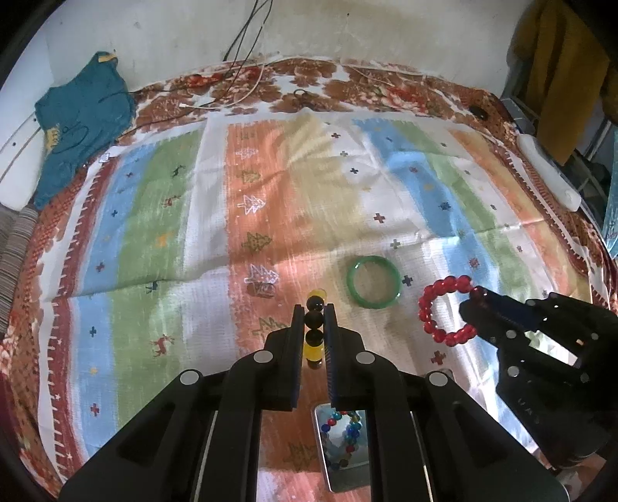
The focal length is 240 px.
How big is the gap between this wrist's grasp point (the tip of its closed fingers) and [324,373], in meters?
0.146

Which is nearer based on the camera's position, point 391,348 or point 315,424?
point 315,424

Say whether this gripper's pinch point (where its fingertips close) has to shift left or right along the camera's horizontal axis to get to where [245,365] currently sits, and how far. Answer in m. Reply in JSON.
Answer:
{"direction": "left", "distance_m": 0.023}

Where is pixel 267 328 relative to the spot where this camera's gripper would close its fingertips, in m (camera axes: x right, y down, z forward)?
(-0.051, 0.049, 0.129)

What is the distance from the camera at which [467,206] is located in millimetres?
404

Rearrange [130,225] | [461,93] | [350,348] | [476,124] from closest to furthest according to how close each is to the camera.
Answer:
[350,348]
[130,225]
[476,124]
[461,93]

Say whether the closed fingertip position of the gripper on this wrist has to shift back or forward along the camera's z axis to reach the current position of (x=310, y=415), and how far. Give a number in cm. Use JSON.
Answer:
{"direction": "forward", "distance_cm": 8.0}

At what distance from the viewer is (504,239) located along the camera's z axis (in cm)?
37.0

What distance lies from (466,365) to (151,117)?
35.40 inches

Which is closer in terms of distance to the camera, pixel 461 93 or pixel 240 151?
pixel 240 151

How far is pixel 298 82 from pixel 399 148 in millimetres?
400

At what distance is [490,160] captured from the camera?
0.544 metres

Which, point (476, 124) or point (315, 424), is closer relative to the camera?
point (315, 424)

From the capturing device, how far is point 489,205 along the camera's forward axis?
42.1 cm

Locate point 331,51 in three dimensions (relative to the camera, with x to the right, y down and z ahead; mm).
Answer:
(66, -743, 633)

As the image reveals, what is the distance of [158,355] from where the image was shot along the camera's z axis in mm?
220

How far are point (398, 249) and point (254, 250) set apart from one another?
0.661 ft

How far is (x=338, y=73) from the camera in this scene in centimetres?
62.6

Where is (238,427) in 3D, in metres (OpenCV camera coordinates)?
(-0.019, 0.043, 0.046)

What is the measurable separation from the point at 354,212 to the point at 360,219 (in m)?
0.014

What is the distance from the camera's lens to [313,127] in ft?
1.528

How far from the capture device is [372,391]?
65 millimetres

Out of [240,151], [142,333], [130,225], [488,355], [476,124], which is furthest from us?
[476,124]

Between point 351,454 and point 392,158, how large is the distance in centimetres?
50.7

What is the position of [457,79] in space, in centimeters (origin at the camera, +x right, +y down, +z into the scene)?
(66.8, -81.0, 71.8)

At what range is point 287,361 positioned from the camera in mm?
79

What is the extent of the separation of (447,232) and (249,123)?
0.475m
